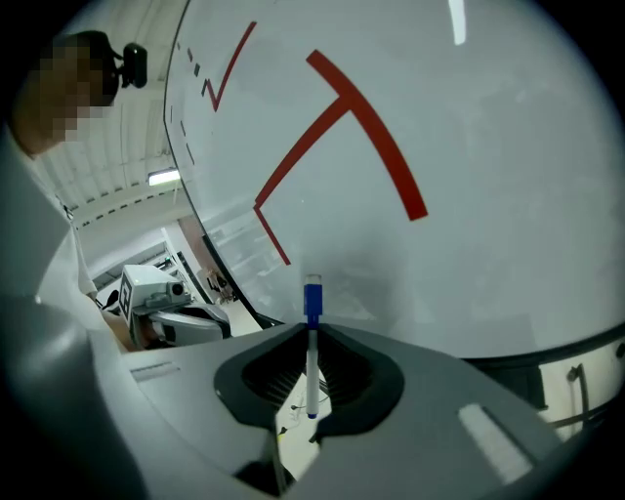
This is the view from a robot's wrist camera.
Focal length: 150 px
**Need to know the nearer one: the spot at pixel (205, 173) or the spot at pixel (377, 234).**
spot at pixel (377, 234)

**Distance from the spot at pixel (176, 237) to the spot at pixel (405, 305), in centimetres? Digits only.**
638.0

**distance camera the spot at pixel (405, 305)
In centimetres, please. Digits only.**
9.8

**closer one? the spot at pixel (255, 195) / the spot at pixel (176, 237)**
spot at pixel (255, 195)

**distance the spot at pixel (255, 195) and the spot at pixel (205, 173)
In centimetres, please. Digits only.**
17.0

